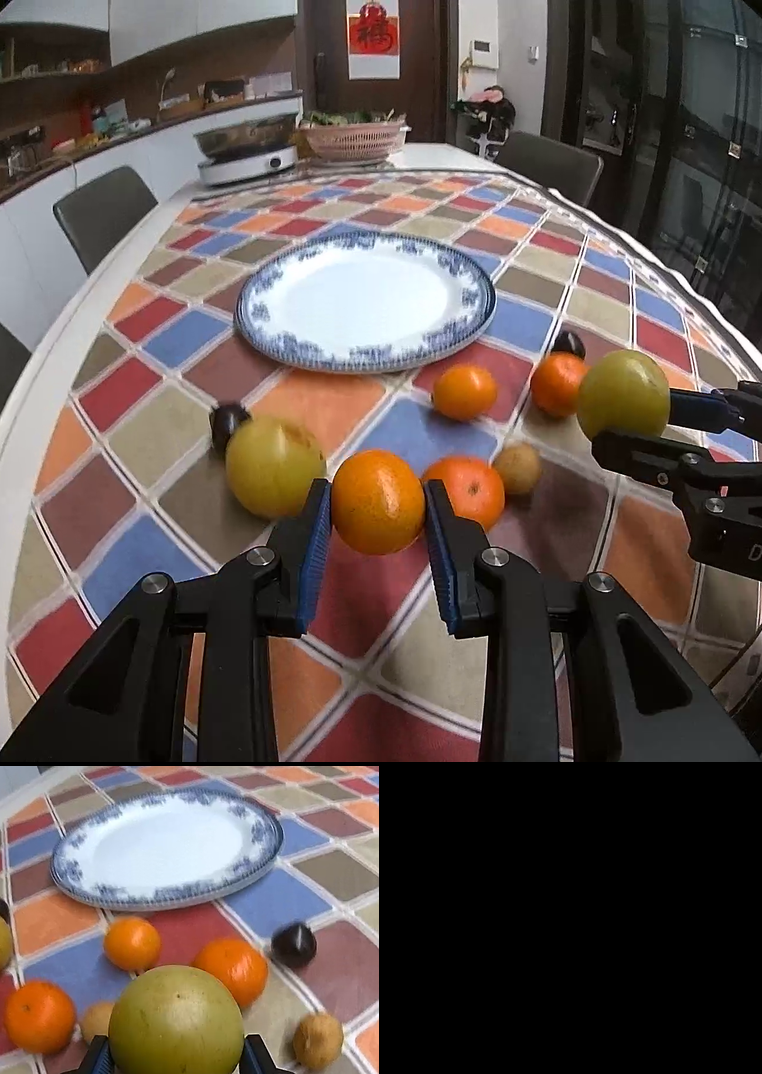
Please report the distance between the lens and the spot at pixel [301, 775]. In centimeters, please.
=> 45.4 cm
Please report the distance between the lens and the yellow-green fruit located at [176, 1033]. In centimeters, please.
=> 9.7 cm
Please report the distance between the lens and the brown fruit located at [317, 1041]. In centimeters, please.
=> 13.6 cm
Please report the distance between the lens and the spot at pixel [121, 934]. In centimeters, please.
=> 19.1 cm
Please report the distance between the lens and the spot at pixel [93, 821]. In centimeters, please.
=> 35.0 cm
Please report the distance between the lens and the spot at pixel [62, 955]. In centimeters, please.
=> 21.8 cm
